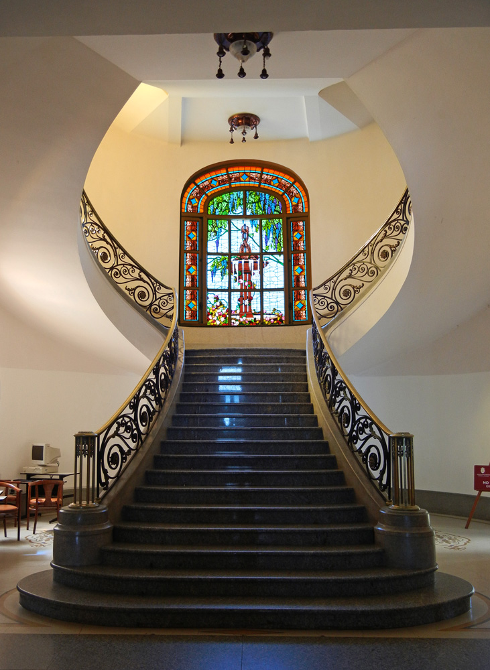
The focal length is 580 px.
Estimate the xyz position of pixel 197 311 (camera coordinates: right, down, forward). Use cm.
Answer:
(-86, -43, 1047)

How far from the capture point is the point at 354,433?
6.55 m

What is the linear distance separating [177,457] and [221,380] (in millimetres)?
1960

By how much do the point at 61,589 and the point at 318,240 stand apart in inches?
295

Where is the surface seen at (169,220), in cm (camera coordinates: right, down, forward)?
(-136, -206, 1044)

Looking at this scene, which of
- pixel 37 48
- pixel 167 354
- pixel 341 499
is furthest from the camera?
pixel 167 354

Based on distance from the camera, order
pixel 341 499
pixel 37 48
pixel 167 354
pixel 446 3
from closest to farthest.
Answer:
1. pixel 446 3
2. pixel 37 48
3. pixel 341 499
4. pixel 167 354

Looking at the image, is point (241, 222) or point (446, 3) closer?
point (446, 3)

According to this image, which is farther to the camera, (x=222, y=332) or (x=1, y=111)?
(x=222, y=332)

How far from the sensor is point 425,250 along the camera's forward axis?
6.41m

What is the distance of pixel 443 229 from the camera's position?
20.1 feet

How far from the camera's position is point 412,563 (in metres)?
4.41

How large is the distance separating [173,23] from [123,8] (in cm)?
24

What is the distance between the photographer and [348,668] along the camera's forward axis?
3.16 metres

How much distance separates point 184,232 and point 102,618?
25.6 feet

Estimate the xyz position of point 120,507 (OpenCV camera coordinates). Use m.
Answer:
(-1.10, 1.53, 5.14)

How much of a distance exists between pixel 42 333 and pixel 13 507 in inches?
106

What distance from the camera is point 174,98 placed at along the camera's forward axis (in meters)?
9.46

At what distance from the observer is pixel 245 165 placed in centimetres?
1088

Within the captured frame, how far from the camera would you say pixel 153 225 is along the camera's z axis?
10383mm

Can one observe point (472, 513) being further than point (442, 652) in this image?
Yes

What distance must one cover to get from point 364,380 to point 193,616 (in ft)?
20.6

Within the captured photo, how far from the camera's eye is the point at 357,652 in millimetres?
3387
